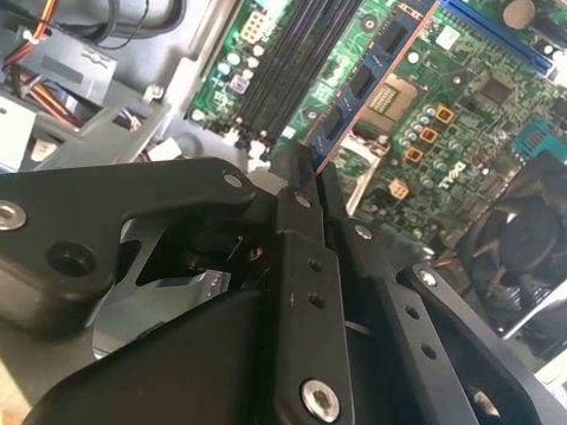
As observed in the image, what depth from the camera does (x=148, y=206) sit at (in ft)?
0.295

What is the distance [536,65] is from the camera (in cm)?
31.1

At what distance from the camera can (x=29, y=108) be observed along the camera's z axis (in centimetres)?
19.8

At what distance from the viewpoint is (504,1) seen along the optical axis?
0.297m

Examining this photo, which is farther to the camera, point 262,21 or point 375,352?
point 262,21

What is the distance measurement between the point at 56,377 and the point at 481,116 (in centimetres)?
33.9

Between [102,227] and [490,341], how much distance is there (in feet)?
0.261

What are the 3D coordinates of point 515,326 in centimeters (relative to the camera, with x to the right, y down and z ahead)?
(12.9, 6.3, 26.1)

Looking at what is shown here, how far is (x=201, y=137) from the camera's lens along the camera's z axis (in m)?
0.366

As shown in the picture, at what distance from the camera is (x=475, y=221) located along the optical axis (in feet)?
1.084

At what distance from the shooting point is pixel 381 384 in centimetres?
8.0

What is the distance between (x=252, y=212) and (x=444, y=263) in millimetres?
286

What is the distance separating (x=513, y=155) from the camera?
0.350 m

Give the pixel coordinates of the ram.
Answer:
(378, 75)

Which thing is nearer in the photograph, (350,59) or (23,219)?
(23,219)

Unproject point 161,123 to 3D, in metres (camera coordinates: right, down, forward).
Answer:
(-0.092, -0.067, 0.351)

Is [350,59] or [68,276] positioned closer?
[68,276]

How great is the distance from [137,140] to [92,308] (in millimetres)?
234
